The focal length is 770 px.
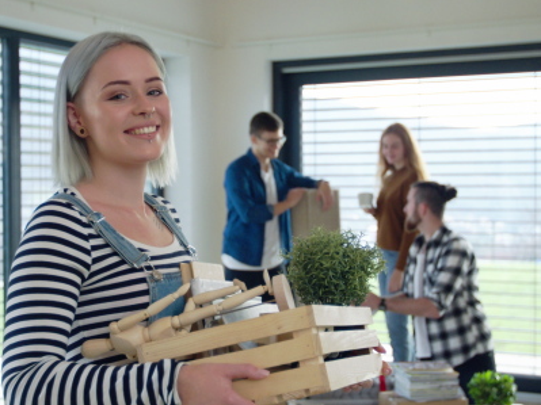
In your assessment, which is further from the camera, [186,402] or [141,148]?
[141,148]

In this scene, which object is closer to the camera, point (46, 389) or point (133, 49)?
point (46, 389)

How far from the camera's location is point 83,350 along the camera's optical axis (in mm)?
940

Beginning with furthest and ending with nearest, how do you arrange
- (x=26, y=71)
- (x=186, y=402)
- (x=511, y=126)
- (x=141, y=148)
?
(x=511, y=126)
(x=26, y=71)
(x=141, y=148)
(x=186, y=402)

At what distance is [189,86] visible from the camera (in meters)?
5.19

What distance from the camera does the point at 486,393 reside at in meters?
2.73

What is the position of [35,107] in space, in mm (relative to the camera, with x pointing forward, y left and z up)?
(4145, 1263, 511)

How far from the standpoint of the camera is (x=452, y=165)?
5019mm

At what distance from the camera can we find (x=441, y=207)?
143 inches

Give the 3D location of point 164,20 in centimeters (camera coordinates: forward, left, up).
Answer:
(490, 67, 115)

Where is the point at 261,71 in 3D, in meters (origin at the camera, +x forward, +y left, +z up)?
(5.36, 0.07, 0.91)

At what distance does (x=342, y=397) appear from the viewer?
8.76 ft

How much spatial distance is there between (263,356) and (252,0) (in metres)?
4.75

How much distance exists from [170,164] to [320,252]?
1.29 feet

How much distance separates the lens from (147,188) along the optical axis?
4948 mm

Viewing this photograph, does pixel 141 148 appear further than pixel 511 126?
No

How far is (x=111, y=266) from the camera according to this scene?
3.28ft

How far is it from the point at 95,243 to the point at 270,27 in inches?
178

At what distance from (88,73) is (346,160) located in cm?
438

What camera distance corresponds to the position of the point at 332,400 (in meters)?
2.62

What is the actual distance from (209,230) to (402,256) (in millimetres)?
1595

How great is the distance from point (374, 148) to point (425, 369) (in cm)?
277

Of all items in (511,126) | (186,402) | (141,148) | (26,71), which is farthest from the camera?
(511,126)
